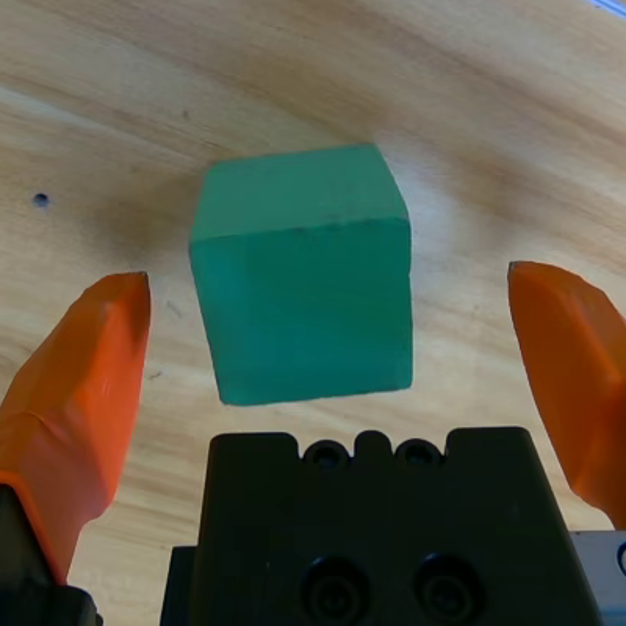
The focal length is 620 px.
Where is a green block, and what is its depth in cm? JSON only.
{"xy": [299, 243], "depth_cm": 11.1}
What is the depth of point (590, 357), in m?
0.104
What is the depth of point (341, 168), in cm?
13.0
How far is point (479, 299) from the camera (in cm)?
16.6
